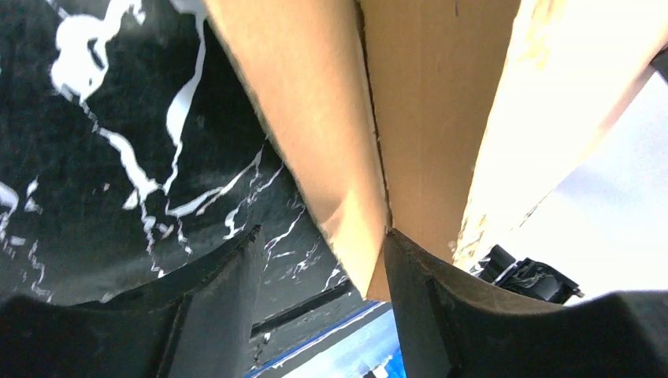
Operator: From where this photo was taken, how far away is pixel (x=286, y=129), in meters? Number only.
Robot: 0.129
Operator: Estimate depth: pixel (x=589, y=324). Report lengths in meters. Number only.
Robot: 0.037
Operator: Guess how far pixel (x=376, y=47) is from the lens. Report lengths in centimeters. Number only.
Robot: 12.1
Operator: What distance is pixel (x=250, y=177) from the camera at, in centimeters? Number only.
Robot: 14.4
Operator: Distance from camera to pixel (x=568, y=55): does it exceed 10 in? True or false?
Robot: False.
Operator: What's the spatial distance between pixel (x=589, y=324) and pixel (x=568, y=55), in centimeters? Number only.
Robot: 10.2
